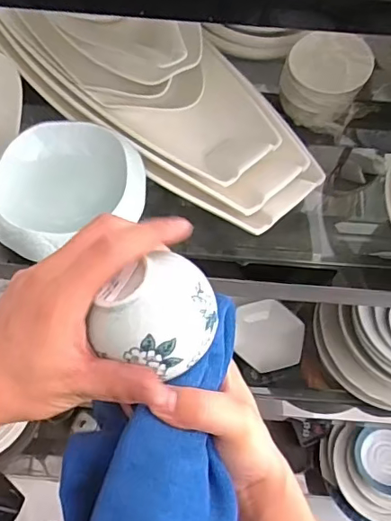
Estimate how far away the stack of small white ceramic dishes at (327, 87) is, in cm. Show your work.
Edge pixels: (326, 31), (326, 129)
Actual size ~ 14.0 cm
Size in the image = 129 - 31 = 98 px
Focal length ~ 510 px
Distance from the camera = focal length * actual size / size in the image = 510 * 14.0 / 98 = 72.9 cm
